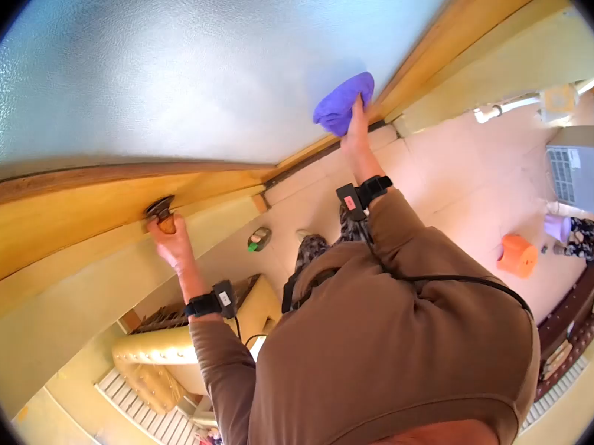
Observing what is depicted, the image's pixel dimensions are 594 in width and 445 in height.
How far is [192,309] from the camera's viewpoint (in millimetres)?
356

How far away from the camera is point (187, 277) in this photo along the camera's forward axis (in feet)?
1.213

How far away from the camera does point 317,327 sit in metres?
0.242

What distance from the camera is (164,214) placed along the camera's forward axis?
38.7cm

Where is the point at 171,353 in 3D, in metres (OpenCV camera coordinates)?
(-0.584, 0.603, 0.814)

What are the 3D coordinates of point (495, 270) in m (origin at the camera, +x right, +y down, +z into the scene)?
(1.430, 0.344, 1.157)

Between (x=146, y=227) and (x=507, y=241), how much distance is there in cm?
190.2

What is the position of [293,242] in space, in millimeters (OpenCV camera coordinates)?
(-22, 114, 1302)

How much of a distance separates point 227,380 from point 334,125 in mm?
503

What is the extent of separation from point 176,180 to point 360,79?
0.348 m

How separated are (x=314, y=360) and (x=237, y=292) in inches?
42.20

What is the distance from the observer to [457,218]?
1111 mm

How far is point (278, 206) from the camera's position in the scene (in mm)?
1323

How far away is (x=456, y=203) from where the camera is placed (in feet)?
3.569

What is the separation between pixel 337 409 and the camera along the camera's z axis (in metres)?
0.144

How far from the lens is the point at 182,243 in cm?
37.1
